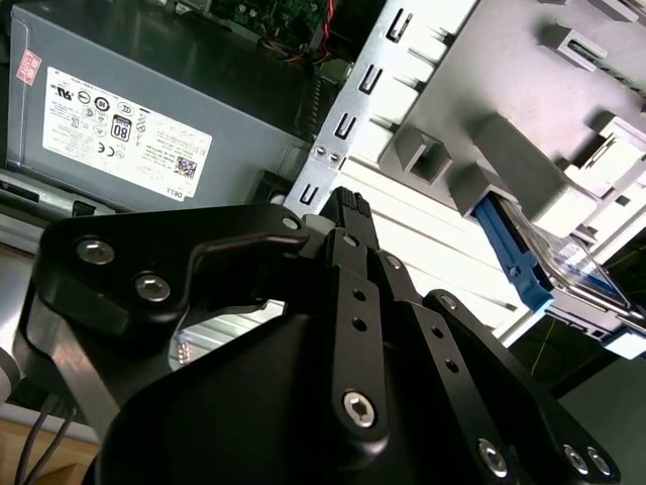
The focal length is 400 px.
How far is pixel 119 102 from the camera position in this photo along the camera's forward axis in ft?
0.611

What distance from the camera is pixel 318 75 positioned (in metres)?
0.309

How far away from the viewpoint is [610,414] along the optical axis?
5.439 ft

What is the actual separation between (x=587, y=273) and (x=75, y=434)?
115.0cm

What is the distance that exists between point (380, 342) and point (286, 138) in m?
0.134

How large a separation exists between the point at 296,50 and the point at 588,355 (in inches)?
76.35

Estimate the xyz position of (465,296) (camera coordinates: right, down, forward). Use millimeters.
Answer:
(165, 64, 457)

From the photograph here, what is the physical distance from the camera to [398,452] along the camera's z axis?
2.70 inches

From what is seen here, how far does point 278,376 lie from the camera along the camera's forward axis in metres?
0.073

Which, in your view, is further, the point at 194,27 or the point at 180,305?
the point at 194,27

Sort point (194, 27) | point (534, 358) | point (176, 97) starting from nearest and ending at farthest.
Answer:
point (176, 97)
point (194, 27)
point (534, 358)

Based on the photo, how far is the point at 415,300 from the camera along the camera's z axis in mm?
114

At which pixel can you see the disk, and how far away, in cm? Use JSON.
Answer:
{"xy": [570, 264], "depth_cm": 29.0}

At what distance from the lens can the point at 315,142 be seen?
0.179m

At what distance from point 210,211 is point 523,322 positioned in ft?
1.573

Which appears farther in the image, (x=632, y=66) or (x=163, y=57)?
(x=632, y=66)

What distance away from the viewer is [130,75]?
0.588 ft

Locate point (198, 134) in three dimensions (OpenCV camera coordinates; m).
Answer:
(-0.060, -0.051, 0.194)
